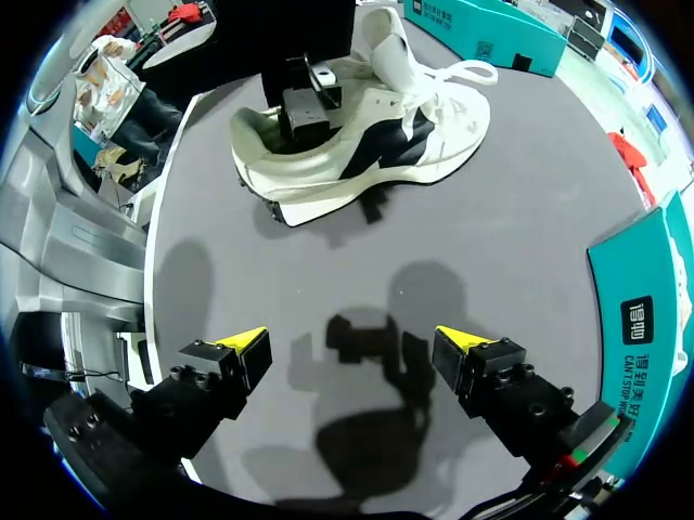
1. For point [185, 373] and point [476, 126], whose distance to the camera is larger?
point [476, 126]
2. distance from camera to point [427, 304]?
about 0.199 m
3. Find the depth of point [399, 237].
about 0.221 m
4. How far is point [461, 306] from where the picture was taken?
about 0.193 m
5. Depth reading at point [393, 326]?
about 0.199 m
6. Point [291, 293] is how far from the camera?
about 0.222 m
